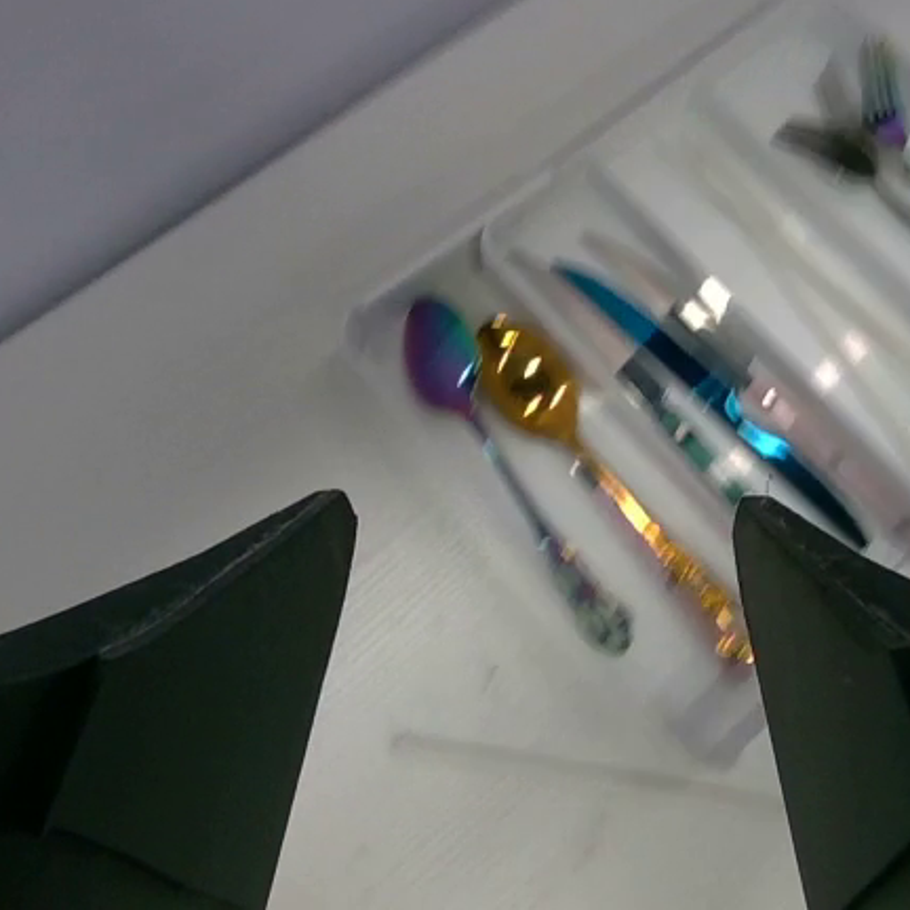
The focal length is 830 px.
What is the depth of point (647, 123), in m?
0.459
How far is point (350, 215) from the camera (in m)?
0.443
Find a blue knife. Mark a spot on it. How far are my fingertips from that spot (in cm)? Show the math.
Where the fingertips would meet: at (544, 511), depth: about 14.9 cm
Blue knife: at (706, 384), depth: about 42.9 cm
Forward = object depth - fingertip depth = 42.9 - 14.9 = 28.0 cm
Right of the fingertips: about 7.4 cm
Down from the fingertips: about -3.4 cm
Straight-line distance = sqrt(forward^2 + right^2 + down^2) = sqrt(28.0^2 + 7.4^2 + (-3.4)^2) = 29.2 cm
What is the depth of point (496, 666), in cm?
39.0
